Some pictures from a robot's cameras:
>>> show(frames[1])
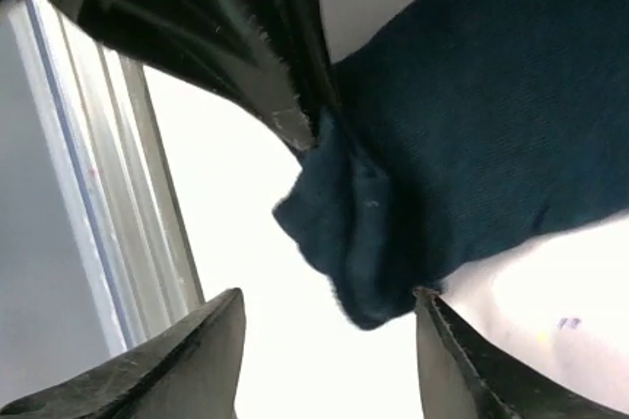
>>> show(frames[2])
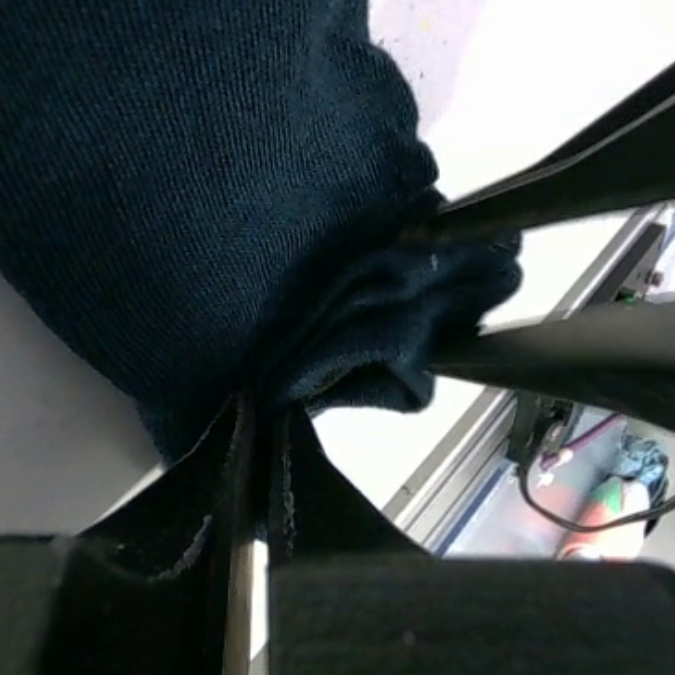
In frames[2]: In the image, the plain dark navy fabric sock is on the left.
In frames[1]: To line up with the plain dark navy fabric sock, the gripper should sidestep right.
